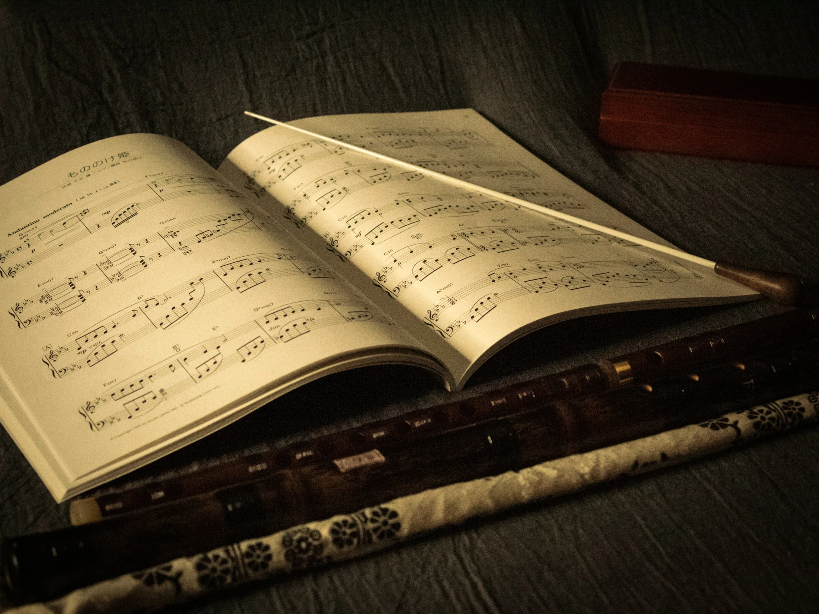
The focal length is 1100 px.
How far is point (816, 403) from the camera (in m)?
0.51
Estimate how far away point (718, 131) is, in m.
0.72
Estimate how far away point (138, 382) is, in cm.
49.2
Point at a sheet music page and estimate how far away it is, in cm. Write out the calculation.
Location: (462, 228)
Edge pixels: (237, 150), (753, 297)
Span in the image = √((753 − 237)² + (297 − 150)²) = 537 px
Physical span ≈ 29.0 cm
Depth = focal length × physical span / span in the image = 1100 × 29.0 / 537 = 59.4 cm
